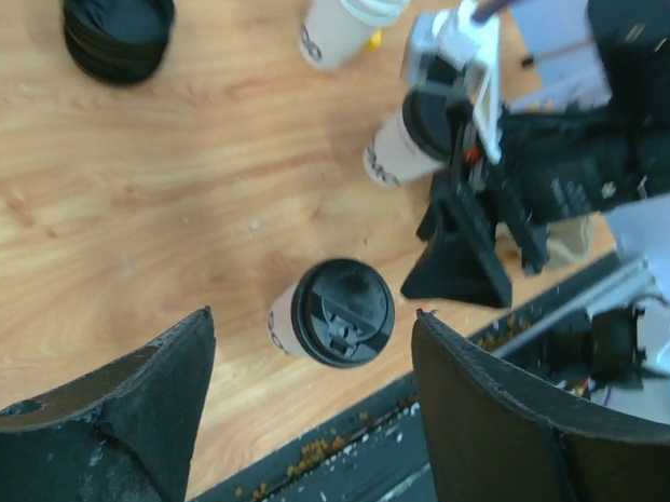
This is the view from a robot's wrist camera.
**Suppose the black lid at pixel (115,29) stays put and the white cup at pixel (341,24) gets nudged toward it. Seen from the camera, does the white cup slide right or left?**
left

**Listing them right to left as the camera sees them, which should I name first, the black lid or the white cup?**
the white cup

